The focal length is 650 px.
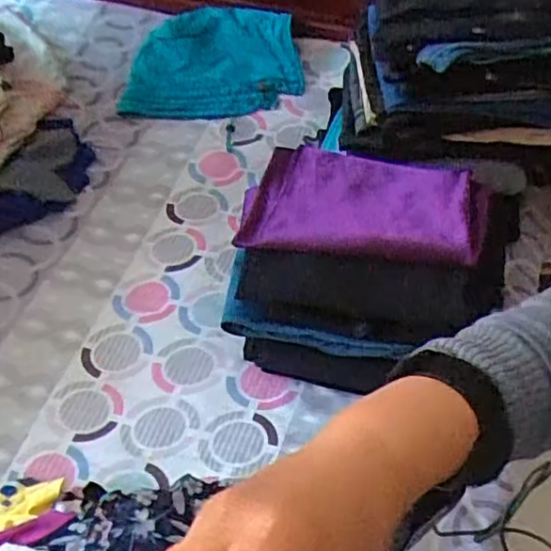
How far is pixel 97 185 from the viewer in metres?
1.201

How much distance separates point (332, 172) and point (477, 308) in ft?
0.845

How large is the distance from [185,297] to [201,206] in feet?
0.678

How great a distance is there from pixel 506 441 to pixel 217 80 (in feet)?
3.737

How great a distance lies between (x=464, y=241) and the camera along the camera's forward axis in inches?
30.36

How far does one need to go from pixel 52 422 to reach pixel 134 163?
0.540 meters

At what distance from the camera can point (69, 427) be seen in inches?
35.07

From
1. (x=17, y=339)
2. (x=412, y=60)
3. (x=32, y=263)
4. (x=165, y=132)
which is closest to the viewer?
(x=412, y=60)

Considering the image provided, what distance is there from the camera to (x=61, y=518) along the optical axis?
2.415ft

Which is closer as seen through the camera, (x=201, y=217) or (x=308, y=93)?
(x=201, y=217)

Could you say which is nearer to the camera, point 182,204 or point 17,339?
point 17,339

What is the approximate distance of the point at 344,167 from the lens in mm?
865

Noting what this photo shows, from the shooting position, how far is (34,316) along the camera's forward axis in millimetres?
1011

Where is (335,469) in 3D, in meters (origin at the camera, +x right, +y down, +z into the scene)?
(0.024, 0.079, 0.261)

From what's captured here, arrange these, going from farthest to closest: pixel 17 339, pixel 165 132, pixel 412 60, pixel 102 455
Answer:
pixel 165 132 → pixel 17 339 → pixel 102 455 → pixel 412 60

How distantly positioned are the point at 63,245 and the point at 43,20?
2.365 feet

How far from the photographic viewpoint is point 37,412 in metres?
0.911

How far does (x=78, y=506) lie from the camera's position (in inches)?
31.62

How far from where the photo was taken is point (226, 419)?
0.889 meters

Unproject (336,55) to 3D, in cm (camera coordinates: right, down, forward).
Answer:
(12.8, -46.6, 137.9)

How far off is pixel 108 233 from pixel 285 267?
43.4cm

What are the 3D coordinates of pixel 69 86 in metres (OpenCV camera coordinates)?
(-0.443, -0.405, 1.409)

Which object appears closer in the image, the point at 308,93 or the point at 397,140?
the point at 397,140
